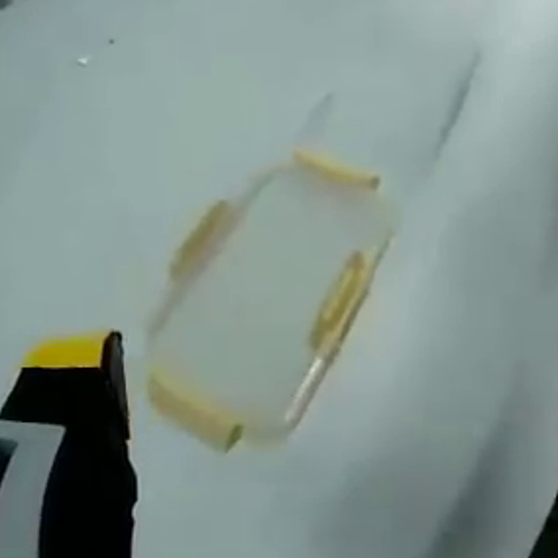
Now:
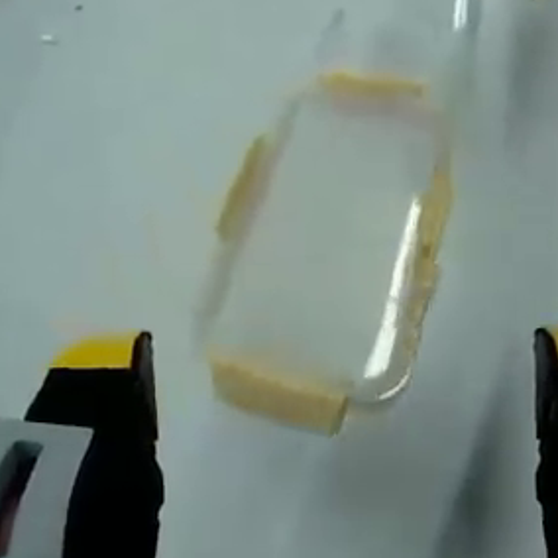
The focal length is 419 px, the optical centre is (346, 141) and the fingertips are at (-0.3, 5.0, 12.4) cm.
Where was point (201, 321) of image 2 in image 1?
[149, 337]
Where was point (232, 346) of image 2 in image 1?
[163, 366]
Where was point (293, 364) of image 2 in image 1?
[207, 389]
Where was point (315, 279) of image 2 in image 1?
[240, 327]
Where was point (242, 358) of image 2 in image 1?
[166, 376]
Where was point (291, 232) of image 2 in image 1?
[231, 285]
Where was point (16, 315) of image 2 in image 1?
[8, 299]
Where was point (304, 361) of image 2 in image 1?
[217, 388]
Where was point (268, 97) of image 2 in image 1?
[257, 157]
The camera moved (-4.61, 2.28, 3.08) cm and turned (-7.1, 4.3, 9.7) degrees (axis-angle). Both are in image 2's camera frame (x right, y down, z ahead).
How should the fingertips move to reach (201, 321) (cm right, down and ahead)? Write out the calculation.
Same point in image 1: (149, 337)
Lens distortion: too large to triangulate
Depth ≈ 19.1 cm
Right of the camera ≈ -7.4 cm
Down from the camera ≈ 9.2 cm
From the fingertips = (right, down, depth) - fingertips = (-7.4, 9.2, 19.1) - (-0.3, 5.0, 12.4) = (-7.1, 4.2, 6.7) cm
Would the fingertips close on that exact spot? no
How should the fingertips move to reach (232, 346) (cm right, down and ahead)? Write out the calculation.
Same point in image 1: (163, 366)
Lens distortion: too large to triangulate
Depth ≈ 18.2 cm
Right of the camera ≈ -5.6 cm
Down from the camera ≈ 10.1 cm
From the fingertips = (right, down, depth) - fingertips = (-5.6, 10.1, 18.2) - (-0.3, 5.0, 12.4) = (-5.3, 5.1, 5.8) cm
Would the fingertips close on that exact spot? no
